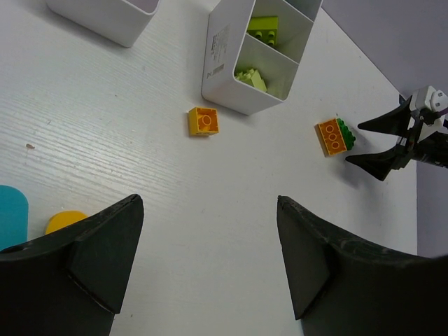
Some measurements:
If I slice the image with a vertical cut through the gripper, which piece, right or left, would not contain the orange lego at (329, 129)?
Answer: left
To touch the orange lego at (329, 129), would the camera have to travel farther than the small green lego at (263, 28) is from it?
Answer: yes
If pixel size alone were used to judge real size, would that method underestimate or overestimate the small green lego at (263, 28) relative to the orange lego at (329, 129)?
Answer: overestimate
